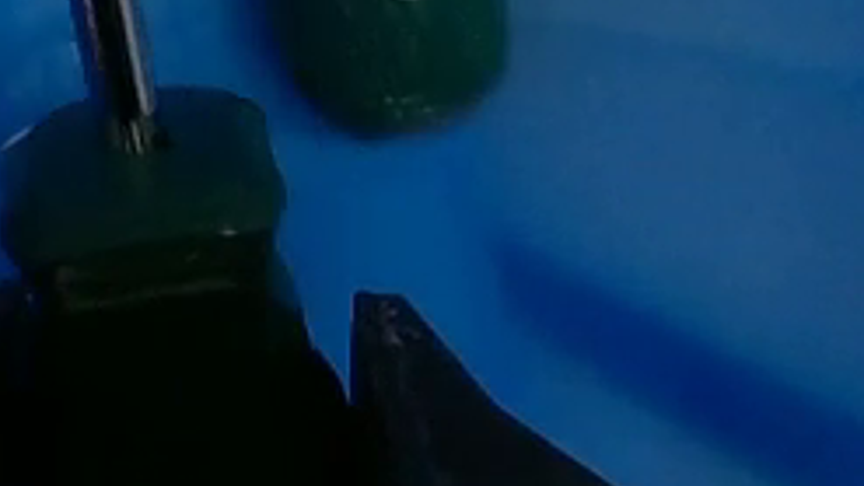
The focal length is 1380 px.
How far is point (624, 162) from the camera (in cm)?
19.0
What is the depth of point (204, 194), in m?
0.13
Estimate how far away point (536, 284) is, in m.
0.23
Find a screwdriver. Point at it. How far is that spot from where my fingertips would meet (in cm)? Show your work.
Where the fingertips would meet: at (190, 321), depth ≈ 14.9 cm
Screwdriver: at (190, 417), depth ≈ 12.3 cm
Forward = object depth - fingertip depth = 12.3 - 14.9 = -2.6 cm
Right of the fingertips ≈ 0.1 cm
Down from the fingertips ≈ 0.6 cm
Straight-line distance = √(forward² + right² + down²) = √((-2.6)² + 0.1² + 0.6²) = 2.7 cm
